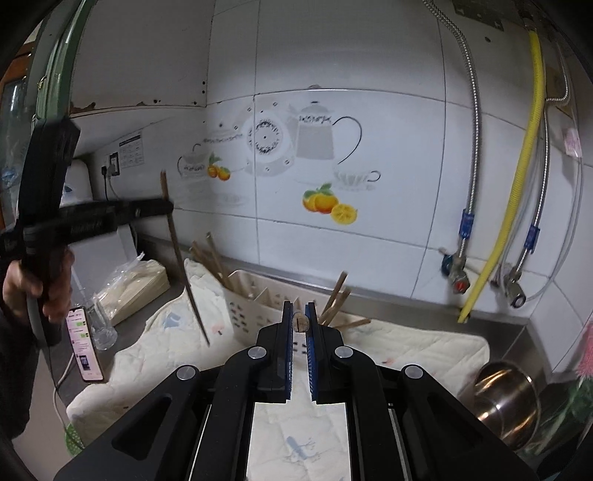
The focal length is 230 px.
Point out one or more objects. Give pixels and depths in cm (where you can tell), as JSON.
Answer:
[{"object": "steel bowl", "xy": [508, 399]}, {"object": "rack", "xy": [252, 307], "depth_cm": 35.7}, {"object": "phone", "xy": [84, 344]}, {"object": "cloth", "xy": [155, 355], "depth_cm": 37.7}]

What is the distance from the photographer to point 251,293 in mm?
436

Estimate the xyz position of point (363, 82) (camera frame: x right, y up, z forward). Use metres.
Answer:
(0.105, 0.267, 0.274)

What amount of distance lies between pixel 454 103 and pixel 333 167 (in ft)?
0.786

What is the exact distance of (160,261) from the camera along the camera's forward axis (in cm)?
63.5

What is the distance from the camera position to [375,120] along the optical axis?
0.972ft

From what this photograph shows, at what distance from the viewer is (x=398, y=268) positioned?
0.387 metres

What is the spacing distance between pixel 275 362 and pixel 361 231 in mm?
342

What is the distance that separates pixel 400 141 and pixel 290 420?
471mm

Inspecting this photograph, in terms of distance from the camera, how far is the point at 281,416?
29.6 cm

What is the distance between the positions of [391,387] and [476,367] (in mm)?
471

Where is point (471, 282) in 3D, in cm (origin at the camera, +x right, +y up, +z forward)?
(33.1, -5.8, 33.3)

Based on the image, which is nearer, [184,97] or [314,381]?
[314,381]

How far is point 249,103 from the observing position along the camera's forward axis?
35.7 centimetres

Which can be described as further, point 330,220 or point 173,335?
point 173,335

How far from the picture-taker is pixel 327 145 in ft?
1.131

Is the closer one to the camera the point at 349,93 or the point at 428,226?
the point at 349,93

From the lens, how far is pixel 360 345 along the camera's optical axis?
0.422 meters
